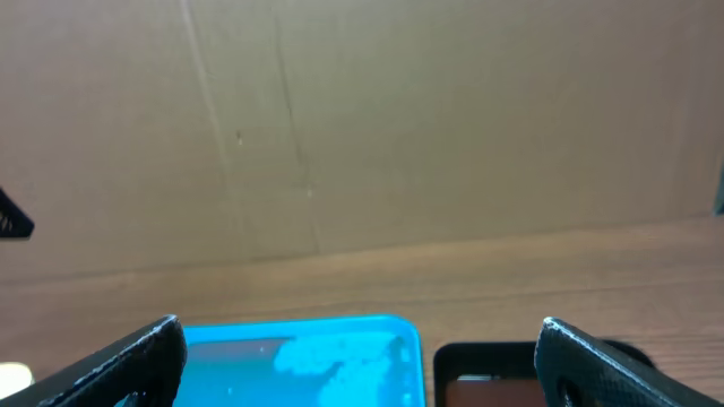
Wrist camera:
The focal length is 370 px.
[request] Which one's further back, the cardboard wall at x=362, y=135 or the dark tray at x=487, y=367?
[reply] The cardboard wall.
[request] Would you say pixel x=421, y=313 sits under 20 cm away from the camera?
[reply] No.
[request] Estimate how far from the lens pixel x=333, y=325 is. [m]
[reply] ~0.471 m.
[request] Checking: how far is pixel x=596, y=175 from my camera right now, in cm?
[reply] ~58.7 cm.
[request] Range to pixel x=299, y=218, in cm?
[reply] ~66.9 cm.
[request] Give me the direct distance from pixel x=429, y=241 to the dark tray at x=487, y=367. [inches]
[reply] ~12.0 in.
